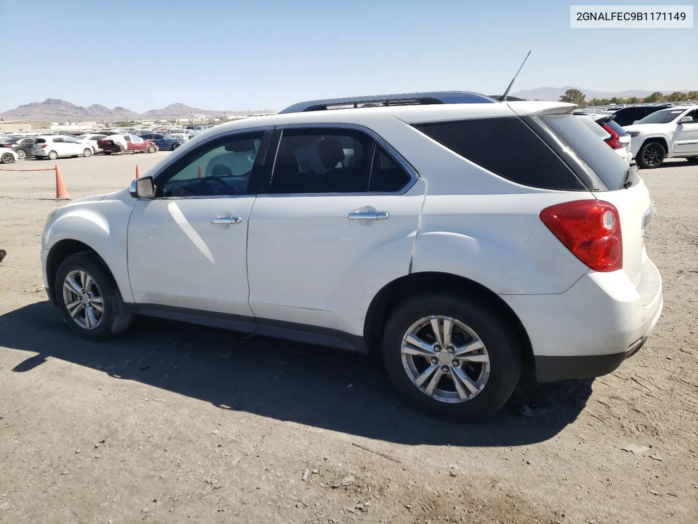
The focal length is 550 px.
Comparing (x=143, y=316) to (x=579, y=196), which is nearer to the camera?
(x=579, y=196)

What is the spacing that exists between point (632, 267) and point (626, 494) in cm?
122

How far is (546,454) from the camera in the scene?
3059 mm

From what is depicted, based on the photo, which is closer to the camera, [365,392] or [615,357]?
[615,357]

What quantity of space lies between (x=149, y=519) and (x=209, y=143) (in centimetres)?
268

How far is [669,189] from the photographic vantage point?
40.0 ft

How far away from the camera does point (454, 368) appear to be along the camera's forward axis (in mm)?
3314

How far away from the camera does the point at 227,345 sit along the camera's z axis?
186 inches

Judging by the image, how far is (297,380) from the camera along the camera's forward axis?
405 centimetres

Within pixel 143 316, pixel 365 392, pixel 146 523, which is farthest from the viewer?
pixel 143 316

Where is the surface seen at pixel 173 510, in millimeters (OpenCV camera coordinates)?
(-868, 1224, 2725)

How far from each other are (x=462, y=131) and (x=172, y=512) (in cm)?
263

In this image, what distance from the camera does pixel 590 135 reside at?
11.5 feet

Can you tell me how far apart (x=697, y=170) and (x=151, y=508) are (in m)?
17.7

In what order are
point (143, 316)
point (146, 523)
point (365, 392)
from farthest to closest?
point (143, 316)
point (365, 392)
point (146, 523)

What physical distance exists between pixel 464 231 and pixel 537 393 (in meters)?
1.34

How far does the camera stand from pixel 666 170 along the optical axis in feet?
53.5

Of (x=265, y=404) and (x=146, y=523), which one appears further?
(x=265, y=404)

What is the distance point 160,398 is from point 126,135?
4136 centimetres

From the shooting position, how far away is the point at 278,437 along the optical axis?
10.9ft

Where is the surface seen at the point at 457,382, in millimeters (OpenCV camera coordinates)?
(651, 727, 3320)

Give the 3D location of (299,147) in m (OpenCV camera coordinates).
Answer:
(-0.35, -0.80, 3.88)

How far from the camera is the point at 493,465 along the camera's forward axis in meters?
2.99
